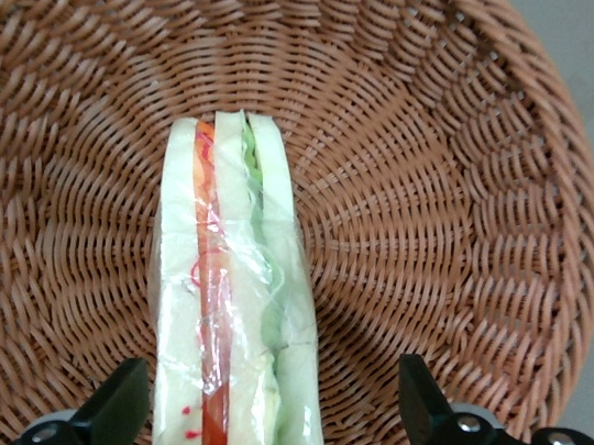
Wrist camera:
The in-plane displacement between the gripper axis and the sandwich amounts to 9 millimeters left and 28 millimeters up.
